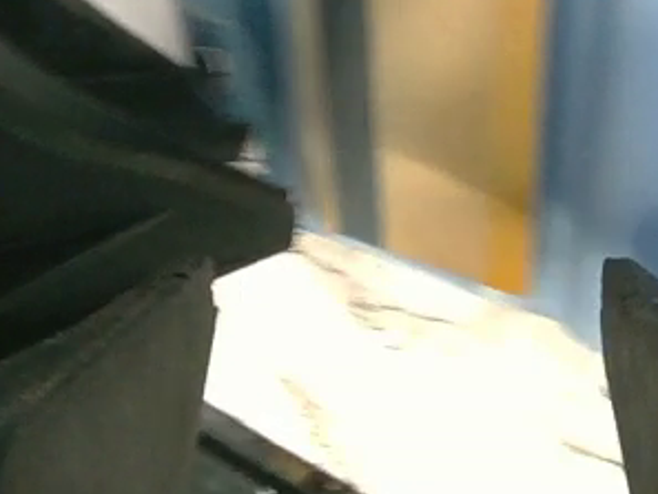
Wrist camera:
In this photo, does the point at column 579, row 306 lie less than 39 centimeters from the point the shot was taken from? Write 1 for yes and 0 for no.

1

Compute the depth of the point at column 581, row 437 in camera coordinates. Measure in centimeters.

Roughly 20.0 centimeters from the viewpoint.

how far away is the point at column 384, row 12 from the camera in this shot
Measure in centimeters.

I'd say 16.0 centimeters.

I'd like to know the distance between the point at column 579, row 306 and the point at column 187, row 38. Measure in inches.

My estimate is 4.3 inches.

